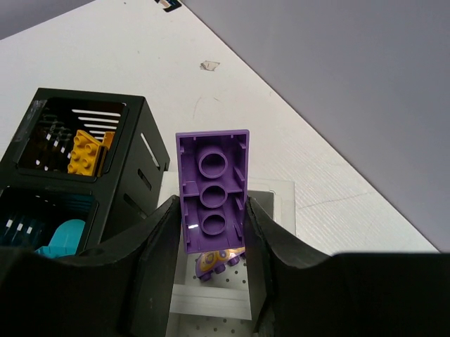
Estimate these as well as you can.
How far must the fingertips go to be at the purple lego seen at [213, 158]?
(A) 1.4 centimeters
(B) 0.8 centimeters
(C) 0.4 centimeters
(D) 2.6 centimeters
D
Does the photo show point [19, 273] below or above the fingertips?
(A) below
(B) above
A
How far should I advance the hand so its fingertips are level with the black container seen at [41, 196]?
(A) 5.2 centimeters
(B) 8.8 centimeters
A
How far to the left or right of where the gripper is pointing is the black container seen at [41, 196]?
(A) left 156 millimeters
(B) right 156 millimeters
A
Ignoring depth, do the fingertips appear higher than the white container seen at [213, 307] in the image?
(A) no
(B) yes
B
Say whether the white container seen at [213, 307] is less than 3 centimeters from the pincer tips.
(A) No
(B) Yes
A
